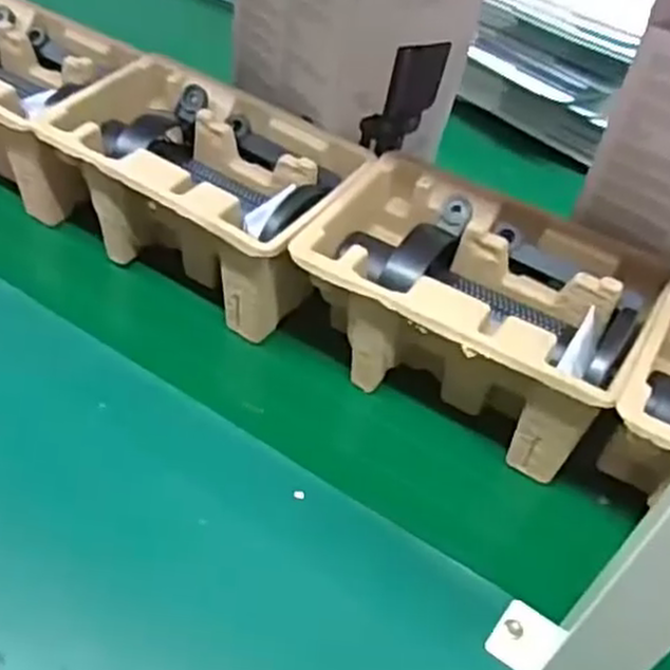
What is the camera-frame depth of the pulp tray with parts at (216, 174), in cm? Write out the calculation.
Edge pixels: (39, 119), (292, 237)
Physical span parallel to the image plane ≈ 22.4 cm
Apparent span = √((292 - 39)² + (237 - 119)²) = 279 px
Focal length ≈ 790 px
Distance from the camera = focal length × physical span / apparent span = 790 × 22.4 / 279 = 63.4 cm
